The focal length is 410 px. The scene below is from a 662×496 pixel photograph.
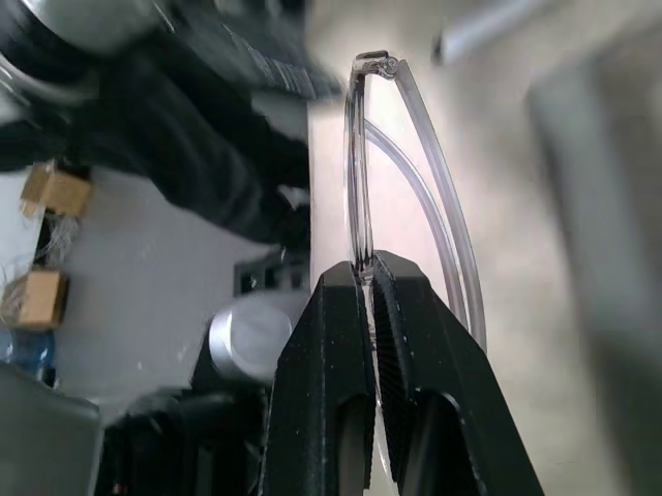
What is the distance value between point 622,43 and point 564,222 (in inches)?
2.51

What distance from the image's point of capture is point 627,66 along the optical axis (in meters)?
0.14

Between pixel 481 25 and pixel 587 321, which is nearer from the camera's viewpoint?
pixel 587 321

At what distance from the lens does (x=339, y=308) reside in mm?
73

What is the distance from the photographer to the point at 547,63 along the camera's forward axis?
0.524ft

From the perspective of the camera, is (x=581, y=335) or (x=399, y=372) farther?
(x=581, y=335)

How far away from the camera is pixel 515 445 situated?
0.184 feet

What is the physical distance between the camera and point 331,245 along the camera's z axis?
20.5 cm

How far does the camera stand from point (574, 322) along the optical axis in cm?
13.3

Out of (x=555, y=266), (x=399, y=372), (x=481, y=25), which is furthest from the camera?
(x=481, y=25)

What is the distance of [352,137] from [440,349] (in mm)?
68

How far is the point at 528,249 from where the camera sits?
148mm

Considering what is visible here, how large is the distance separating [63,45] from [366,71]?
0.525 ft

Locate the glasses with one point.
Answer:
[362,154]

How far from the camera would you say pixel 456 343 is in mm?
65

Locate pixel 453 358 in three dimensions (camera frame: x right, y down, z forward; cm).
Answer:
(2.0, 1.7, 6.3)

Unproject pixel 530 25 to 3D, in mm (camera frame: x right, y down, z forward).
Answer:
(84, -92, 169)

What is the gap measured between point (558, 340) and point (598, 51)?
0.339ft
